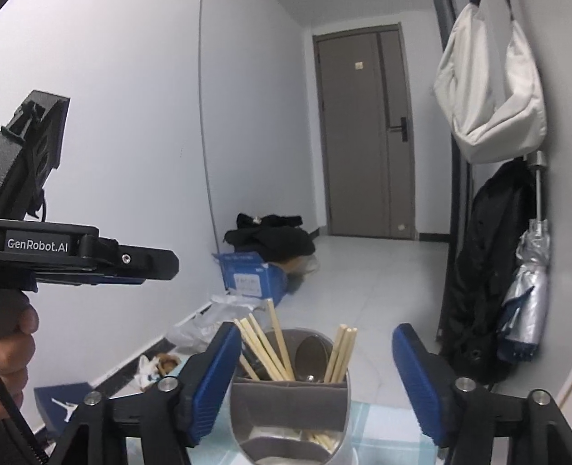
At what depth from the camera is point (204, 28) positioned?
1.236 metres

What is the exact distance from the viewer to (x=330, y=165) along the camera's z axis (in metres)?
2.584

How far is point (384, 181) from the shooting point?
7.750 feet

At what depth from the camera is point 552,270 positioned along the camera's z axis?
0.280m

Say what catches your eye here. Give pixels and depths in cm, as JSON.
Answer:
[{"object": "spoon", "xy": [311, 354], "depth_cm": 24.2}, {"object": "holder", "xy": [293, 429], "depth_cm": 23.4}]

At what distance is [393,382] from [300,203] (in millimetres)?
1765

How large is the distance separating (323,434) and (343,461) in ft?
0.138

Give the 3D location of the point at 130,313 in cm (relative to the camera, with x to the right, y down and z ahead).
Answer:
(-65.6, 31.9, 100.8)

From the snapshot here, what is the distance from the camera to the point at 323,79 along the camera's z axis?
236.8cm

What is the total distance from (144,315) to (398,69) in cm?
253.6

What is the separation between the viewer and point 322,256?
7.119 feet

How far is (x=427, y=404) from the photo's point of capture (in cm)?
7.2

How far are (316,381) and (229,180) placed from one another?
4.769 ft

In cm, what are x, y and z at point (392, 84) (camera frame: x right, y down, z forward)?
(88.1, -131.1, 206.8)

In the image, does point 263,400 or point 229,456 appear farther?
point 229,456

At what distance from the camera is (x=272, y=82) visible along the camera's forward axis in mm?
1904

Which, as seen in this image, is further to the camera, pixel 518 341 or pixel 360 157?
pixel 360 157

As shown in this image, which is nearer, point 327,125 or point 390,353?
point 390,353
